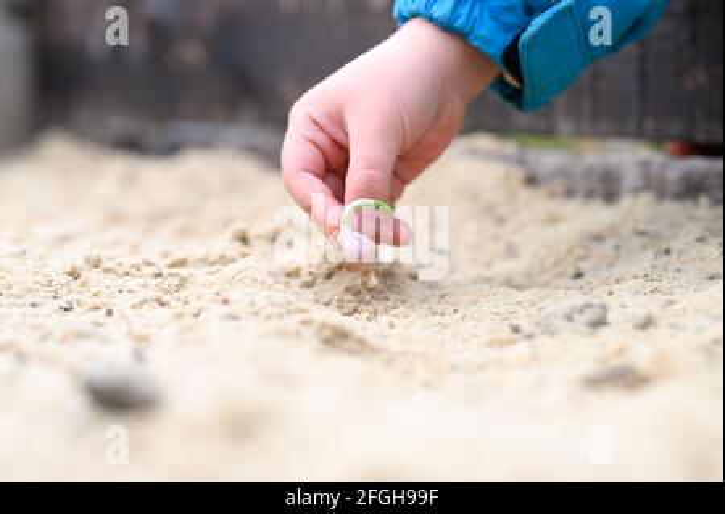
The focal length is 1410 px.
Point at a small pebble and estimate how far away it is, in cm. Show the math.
Location: (121, 389)
Edge pixels: (84, 384), (158, 392)
Span in pixels = √((158 − 84)² + (392 − 384)²) = 74 px
Real span ≈ 2.1 cm
Depth = focal length × real span ÷ span in pixels = 1410 × 2.1 ÷ 74 = 40.0 cm
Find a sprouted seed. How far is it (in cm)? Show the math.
Location: (356, 239)
Edge pixels: (352, 261), (366, 198)
Span in pixels = √((366 − 352)² + (261 − 198)²) = 65 px
Real span ≈ 2.3 cm
Depth = focal length × real span ÷ span in pixels = 1410 × 2.3 ÷ 65 = 49.9 cm
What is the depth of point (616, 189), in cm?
73.3
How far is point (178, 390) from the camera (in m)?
0.396
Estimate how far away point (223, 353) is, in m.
0.416
